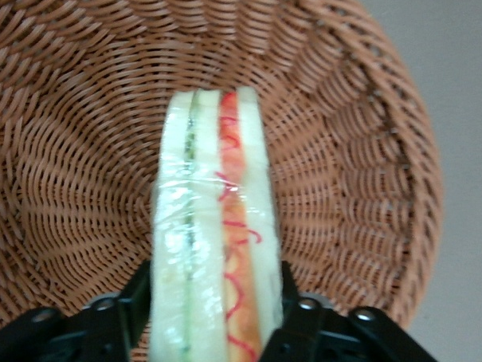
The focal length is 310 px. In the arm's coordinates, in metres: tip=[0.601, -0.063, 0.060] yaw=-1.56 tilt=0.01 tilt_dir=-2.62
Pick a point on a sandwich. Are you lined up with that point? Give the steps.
Sandwich: at (216, 219)
Where the gripper would land: (218, 273)
Error right in the picture ~ 0.001 m
Error up in the picture ~ 0.039 m
Picture right, in the arm's axes = (cos(yaw), sin(yaw)) = (cos(-1.56), sin(-1.56)) = (0.011, -1.000)
Picture up, in the arm's axes = (-sin(yaw), cos(yaw)) = (1.000, 0.011)
Move = error right * picture right + error up * picture up = 0.001 * (0.011, -1.000) + 0.039 * (1.000, 0.011) = (0.039, -0.001) m
Goal = tip + move = (0.601, -0.063) + (0.039, -0.001) = (0.640, -0.064) m
Length of the move = sqrt(0.039**2 + (-0.001)**2) = 0.039 m
Lined up (within 0.02 m)? 0.039 >= 0.02, so no
